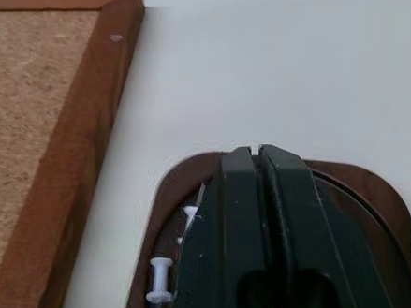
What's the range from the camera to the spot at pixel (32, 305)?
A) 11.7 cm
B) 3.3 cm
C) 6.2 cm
A) 11.7 cm
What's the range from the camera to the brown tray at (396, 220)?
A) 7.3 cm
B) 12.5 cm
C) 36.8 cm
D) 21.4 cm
B) 12.5 cm
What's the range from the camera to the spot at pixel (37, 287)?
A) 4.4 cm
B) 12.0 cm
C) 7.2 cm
B) 12.0 cm
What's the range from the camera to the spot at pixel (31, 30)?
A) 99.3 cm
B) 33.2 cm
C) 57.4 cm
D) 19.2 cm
D) 19.2 cm
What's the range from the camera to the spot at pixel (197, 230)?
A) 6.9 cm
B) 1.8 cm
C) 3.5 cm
A) 6.9 cm
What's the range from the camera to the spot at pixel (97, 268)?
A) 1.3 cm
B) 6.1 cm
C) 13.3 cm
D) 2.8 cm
C) 13.3 cm
